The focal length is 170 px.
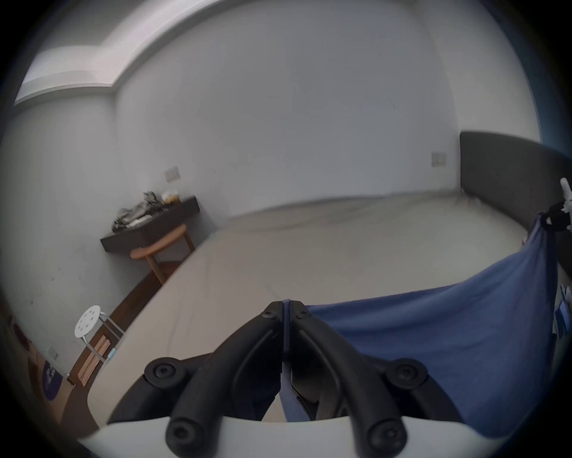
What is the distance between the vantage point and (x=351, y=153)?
100.9cm

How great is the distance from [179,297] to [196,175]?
1.017 meters

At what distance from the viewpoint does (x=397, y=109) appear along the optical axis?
0.803m

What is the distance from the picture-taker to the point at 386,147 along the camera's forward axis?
3.104 ft

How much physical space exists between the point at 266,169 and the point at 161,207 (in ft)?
2.850

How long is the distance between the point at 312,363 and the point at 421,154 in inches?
56.75

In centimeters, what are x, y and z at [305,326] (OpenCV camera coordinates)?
(1.0, 5.0, 7.8)

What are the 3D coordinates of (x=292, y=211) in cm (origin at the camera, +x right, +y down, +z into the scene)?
(4.2, -11.8, 110.6)

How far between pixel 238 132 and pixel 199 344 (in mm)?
1212

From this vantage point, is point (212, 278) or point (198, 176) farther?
point (198, 176)

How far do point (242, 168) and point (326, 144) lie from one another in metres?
0.619

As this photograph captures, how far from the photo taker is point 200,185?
1246mm

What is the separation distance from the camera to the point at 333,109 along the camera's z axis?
2.928ft

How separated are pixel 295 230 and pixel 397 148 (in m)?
0.936

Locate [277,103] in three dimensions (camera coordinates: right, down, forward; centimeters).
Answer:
(-5.8, -83.8, 91.5)

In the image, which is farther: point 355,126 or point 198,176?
point 198,176

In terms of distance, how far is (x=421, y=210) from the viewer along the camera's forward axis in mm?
773

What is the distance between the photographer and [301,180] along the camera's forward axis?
1.140m

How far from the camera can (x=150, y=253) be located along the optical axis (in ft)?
2.436

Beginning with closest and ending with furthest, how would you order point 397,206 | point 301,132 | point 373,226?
point 373,226 → point 397,206 → point 301,132

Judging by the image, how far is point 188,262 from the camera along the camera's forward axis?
0.793 metres

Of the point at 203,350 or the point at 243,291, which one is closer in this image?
the point at 203,350

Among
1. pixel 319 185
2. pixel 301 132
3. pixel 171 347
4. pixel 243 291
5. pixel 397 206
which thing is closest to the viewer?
pixel 171 347
